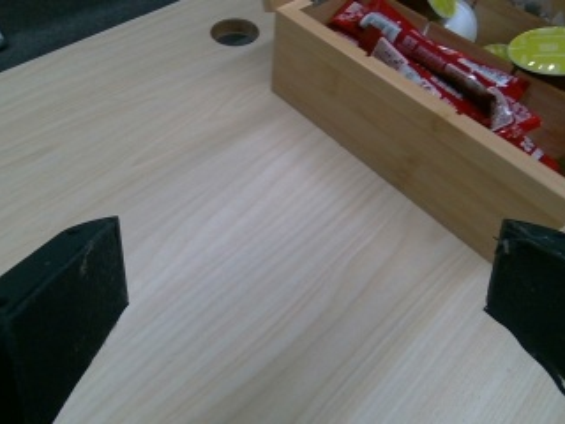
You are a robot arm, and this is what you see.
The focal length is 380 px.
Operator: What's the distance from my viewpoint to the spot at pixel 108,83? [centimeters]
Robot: 33.9 centimetres.
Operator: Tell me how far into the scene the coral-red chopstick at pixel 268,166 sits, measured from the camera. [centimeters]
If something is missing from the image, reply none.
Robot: none
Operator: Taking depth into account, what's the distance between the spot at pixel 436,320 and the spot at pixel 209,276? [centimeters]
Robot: 14.3 centimetres.
